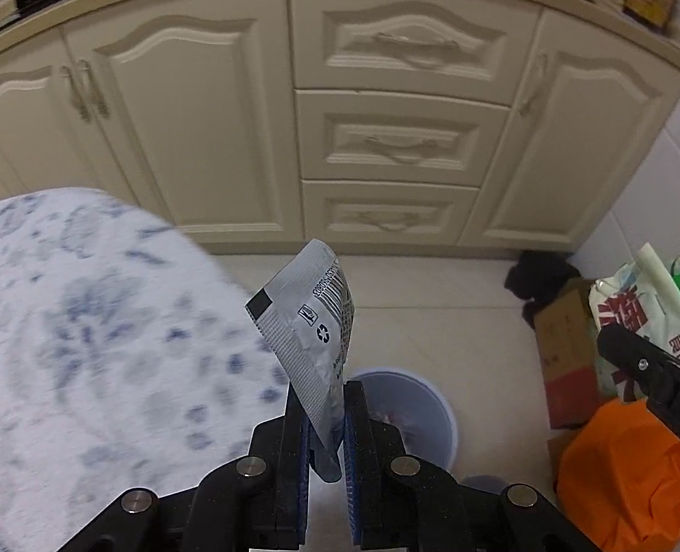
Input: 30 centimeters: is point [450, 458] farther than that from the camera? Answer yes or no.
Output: Yes.
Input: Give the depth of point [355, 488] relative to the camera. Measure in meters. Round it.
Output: 0.07 meters.
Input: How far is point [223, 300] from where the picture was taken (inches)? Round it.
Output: 7 inches.
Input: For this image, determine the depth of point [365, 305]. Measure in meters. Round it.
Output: 0.99 meters.
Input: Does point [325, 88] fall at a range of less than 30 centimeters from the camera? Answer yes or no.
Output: No.
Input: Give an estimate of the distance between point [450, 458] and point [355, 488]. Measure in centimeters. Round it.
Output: 56 centimeters.
